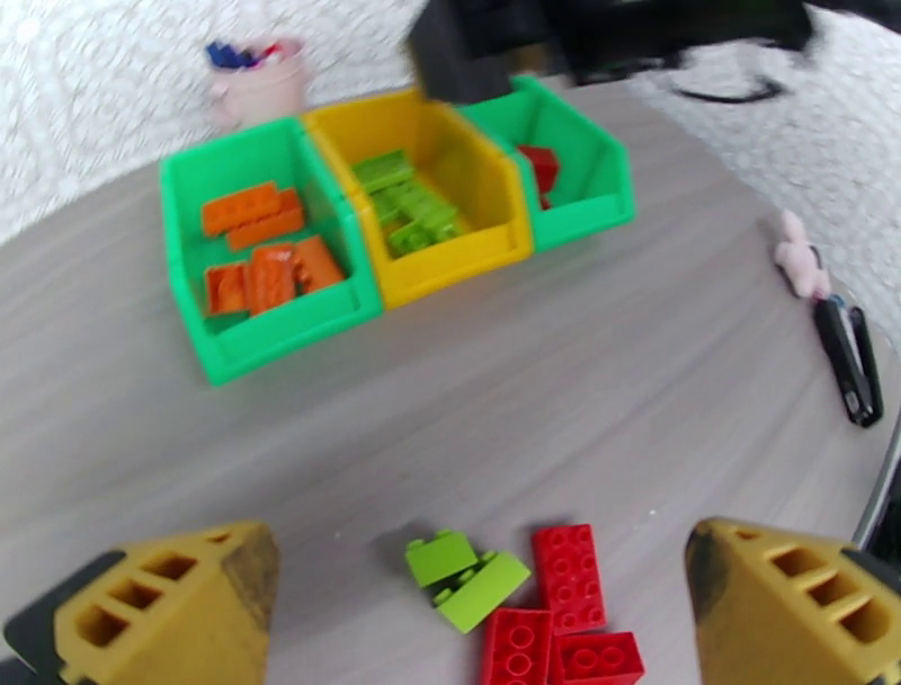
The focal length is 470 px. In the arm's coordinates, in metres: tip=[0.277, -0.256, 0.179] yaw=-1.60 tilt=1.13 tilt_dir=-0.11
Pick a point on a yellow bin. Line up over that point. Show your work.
Yellow bin: at (451, 265)
Spot straight below the gripper: (419, 600)
Error right in the image: about 0.007 m
Error up in the image: about 0.206 m
Image right, in the arm's axes = (cos(yaw), sin(yaw)) = (cos(-1.60), sin(-1.60)) = (-0.029, -1.000)
Image up, in the arm's axes = (-sin(yaw), cos(yaw)) = (1.000, -0.029)
Move = error right * image right + error up * image up = 0.007 * (-0.029, -1.000) + 0.206 * (1.000, -0.029) = (0.206, -0.013) m
Goal = tip + move = (0.277, -0.256) + (0.206, -0.013) = (0.483, -0.269) m
Distance to move = sqrt(0.206^2 + (-0.013)^2) = 0.206 m
Lined up to begin with (within 0.02 m)? 0.206 >= 0.02, so no
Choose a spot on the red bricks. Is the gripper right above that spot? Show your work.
Red bricks: at (567, 586)
Spot straight below the gripper: (419, 600)
Error right in the image: about 0.077 m
Error up in the image: about 0.006 m
Image right, in the arm's axes = (cos(yaw), sin(yaw)) = (cos(-1.60), sin(-1.60)) = (-0.029, -1.000)
Image up, in the arm's axes = (-sin(yaw), cos(yaw)) = (1.000, -0.029)
Move = error right * image right + error up * image up = 0.077 * (-0.029, -1.000) + 0.006 * (1.000, -0.029) = (0.004, -0.077) m
Goal = tip + move = (0.277, -0.256) + (0.004, -0.077) = (0.281, -0.333) m
Distance to move = sqrt(0.004^2 + (-0.077)^2) = 0.077 m
Lined up (within 0.02 m)? 0.077 >= 0.02, so no
